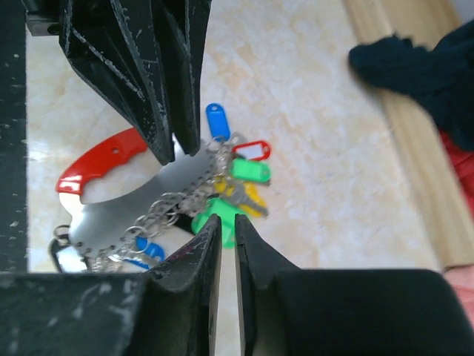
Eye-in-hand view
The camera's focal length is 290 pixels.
<question>Give me the side offset to the metal key at (238, 198), measured from the fingertips. Measure in meters. Answer in JSON. Positive means right.</question>
<answer>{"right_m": 0.005}</answer>
<question>What's the sideways correction so the jaws line up with the blue tag at (215, 111), in meters? Answer in JSON. Positive means right.</question>
<answer>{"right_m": -0.020}</answer>
<question>Is the fingertip distance to the red tag at (257, 150) shorter than 0.084 metres? Answer in JSON.</question>
<answer>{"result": false}</answer>
